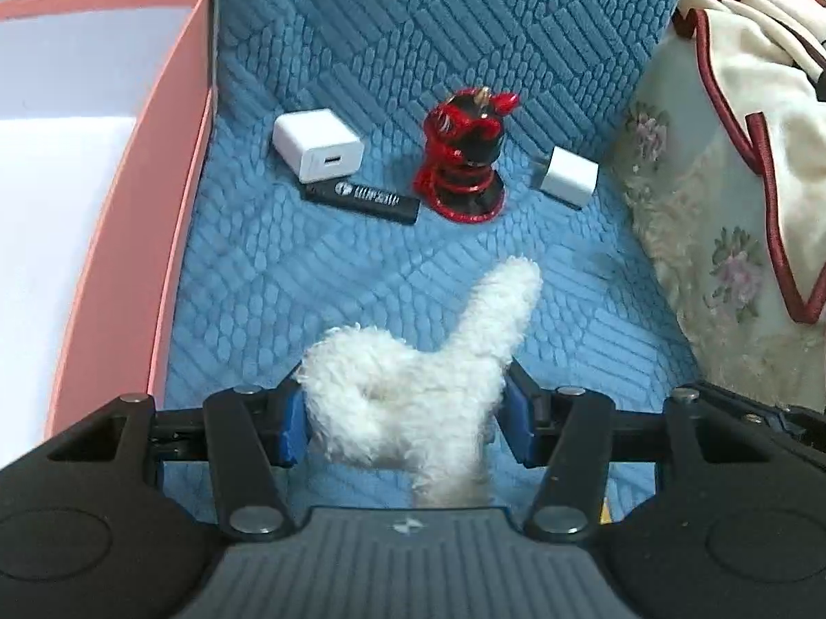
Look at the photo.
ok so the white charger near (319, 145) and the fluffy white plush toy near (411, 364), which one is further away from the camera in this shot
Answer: That would be the white charger.
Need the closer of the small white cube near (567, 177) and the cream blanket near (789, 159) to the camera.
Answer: The nearer one is the cream blanket.
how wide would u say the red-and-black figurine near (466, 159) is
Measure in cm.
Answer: 5.3 centimetres, roughly.
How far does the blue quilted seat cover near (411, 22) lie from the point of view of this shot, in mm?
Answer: Looks like 358 millimetres.
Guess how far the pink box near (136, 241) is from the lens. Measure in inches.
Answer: 8.0 inches or so.
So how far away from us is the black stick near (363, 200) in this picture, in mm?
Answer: 360 millimetres or so.
